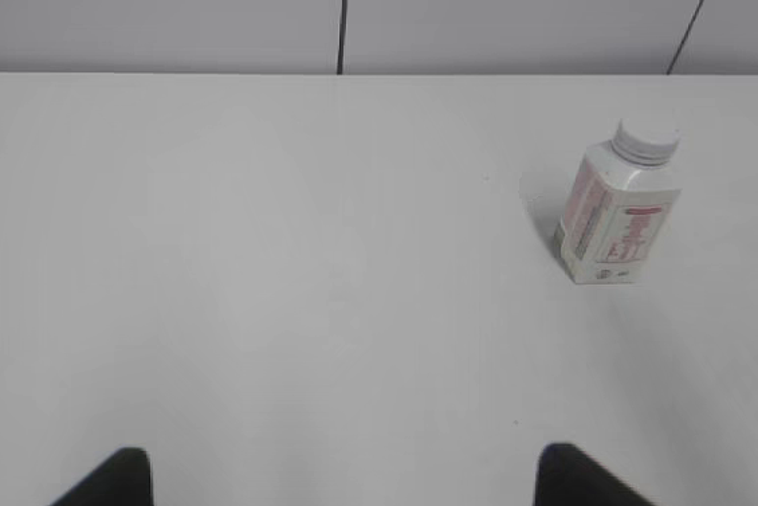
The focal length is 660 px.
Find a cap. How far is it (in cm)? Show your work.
Location: (645, 141)
Edges: (638, 162), (653, 118)
Apparent span = sqrt((653 - 638)**2 + (162 - 118)**2) = 46 px
Physical span ~ 2.9 cm
Depth = focal length * physical span / apparent span = 660 * 2.9 / 46 = 41.6 cm
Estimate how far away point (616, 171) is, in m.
0.400
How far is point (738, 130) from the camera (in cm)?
60.1
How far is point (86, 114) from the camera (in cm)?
59.1
